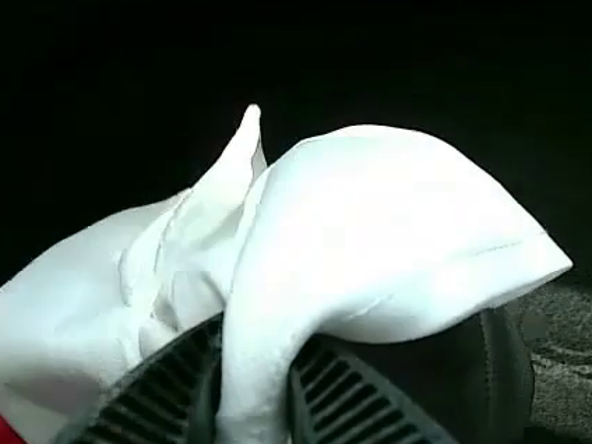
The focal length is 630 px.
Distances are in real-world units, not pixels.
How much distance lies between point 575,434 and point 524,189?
4.89 inches

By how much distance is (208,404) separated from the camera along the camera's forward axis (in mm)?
111

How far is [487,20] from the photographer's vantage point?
366mm

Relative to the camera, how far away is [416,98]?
36.6cm

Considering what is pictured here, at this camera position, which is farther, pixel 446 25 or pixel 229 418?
pixel 446 25

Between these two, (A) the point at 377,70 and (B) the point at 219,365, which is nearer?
(B) the point at 219,365

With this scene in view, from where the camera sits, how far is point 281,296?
0.122m

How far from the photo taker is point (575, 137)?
332 millimetres

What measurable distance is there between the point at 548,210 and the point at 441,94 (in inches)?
3.49

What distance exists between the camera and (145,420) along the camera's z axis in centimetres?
9.8

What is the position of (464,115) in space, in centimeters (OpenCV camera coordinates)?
(9.4, -5.9, 35.4)

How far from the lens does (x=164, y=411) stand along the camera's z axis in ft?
0.332

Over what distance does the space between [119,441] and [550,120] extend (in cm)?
30.6

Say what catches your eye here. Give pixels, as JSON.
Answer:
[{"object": "bunched-up white shirt", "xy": [391, 242]}, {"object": "dark cloth", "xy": [478, 376]}]

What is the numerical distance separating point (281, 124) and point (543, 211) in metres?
0.159

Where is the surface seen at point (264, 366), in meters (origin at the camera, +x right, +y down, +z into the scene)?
(-0.006, 0.027, 0.117)

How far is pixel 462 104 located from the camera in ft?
1.169
